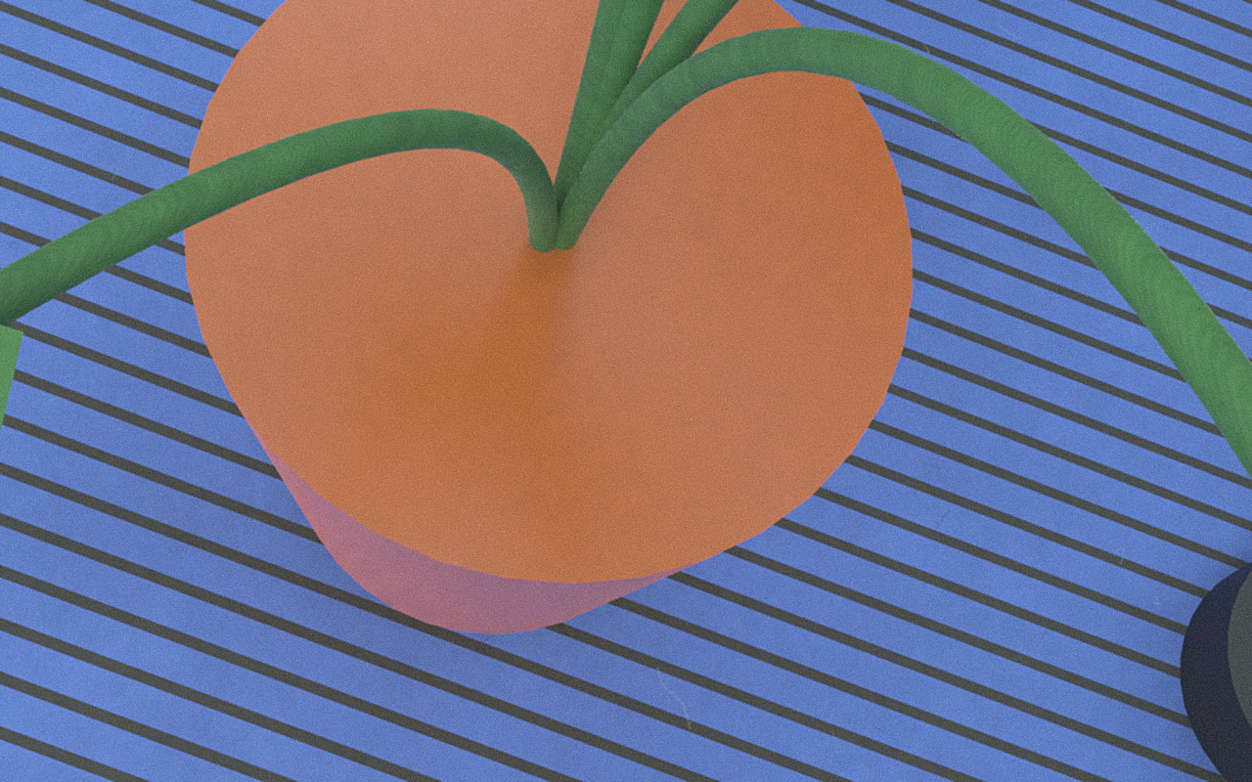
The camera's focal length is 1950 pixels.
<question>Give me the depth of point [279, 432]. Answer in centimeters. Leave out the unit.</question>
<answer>24.5</answer>
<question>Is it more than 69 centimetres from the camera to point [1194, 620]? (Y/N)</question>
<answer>N</answer>
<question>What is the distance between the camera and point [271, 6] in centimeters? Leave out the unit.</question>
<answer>36.7</answer>
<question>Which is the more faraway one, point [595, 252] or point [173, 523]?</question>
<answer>point [173, 523]</answer>
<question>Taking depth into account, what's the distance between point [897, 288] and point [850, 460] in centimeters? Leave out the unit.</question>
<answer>9.1</answer>
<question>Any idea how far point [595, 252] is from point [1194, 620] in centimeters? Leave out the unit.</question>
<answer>15.2</answer>
